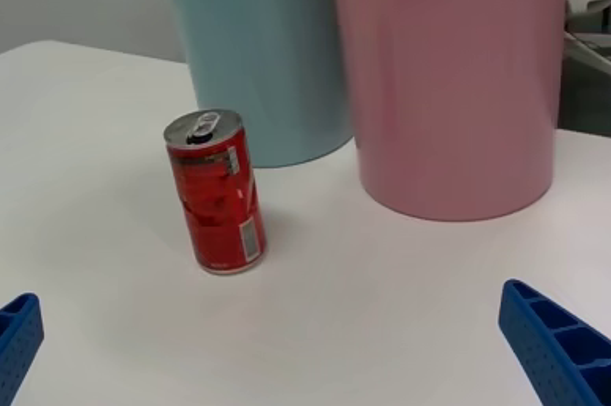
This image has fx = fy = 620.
Between the small red aluminum can and the light blue bin @ (254,22), the one that lies farther from the camera is the light blue bin.
The small red aluminum can is roughly five centimetres across.
The pink bin @ (452,35) appears at a camera distance of thirty-seven centimetres.
